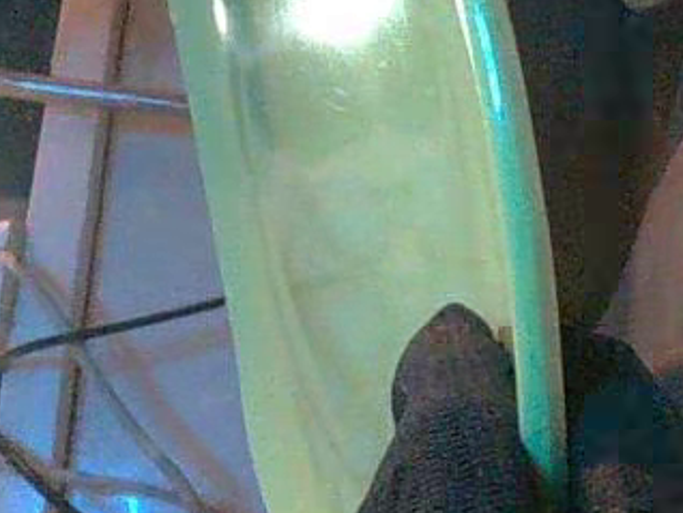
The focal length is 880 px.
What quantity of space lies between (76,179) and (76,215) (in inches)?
0.99

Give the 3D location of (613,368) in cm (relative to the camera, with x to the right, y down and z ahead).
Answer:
(2.5, 1.0, 7.7)

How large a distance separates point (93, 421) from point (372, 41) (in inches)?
18.41

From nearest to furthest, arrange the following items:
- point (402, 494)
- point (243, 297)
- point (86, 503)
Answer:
point (402, 494), point (243, 297), point (86, 503)

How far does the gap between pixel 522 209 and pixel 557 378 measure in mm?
15

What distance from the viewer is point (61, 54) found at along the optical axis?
24.66 inches

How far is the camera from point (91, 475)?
0.555m

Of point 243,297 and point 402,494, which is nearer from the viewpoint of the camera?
point 402,494

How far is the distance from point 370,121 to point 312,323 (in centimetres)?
5.6

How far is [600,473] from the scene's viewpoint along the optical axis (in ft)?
0.221

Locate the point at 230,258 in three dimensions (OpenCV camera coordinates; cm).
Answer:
(-2.9, 0.1, 24.5)

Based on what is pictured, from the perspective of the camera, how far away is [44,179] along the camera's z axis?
600mm

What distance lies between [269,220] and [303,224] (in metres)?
0.022

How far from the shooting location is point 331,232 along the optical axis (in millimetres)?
185

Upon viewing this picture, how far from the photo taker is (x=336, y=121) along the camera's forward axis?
17.5 centimetres

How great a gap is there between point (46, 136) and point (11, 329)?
5.20 inches

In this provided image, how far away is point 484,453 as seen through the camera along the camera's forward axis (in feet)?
0.228

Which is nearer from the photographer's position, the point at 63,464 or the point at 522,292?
the point at 522,292

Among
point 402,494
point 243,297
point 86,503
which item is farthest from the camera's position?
point 86,503

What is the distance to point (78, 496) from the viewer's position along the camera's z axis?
0.550m

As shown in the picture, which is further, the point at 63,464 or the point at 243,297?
the point at 63,464

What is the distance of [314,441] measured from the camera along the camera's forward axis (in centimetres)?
20.1

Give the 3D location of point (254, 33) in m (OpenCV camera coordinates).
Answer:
(-0.019, -0.051, 0.207)
